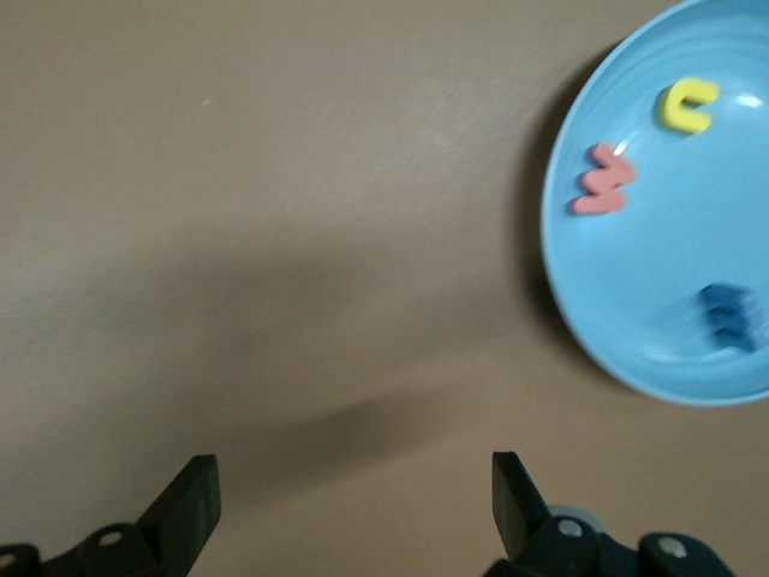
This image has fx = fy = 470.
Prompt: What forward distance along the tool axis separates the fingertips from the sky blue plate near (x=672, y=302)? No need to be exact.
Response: 9 centimetres.

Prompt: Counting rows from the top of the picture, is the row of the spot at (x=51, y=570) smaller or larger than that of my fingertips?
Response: Larger.

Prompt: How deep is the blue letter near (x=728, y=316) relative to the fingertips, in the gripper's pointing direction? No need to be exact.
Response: 8 centimetres.

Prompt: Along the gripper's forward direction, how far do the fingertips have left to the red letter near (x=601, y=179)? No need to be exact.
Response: 8 centimetres.

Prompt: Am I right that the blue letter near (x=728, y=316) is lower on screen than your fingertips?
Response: No.

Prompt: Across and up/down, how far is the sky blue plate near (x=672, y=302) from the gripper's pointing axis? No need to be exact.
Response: 16 centimetres to the right / 4 centimetres up.

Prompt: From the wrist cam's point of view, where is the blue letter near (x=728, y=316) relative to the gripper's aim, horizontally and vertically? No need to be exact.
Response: 19 centimetres to the right / 4 centimetres up.

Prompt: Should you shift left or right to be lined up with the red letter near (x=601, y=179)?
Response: Right.

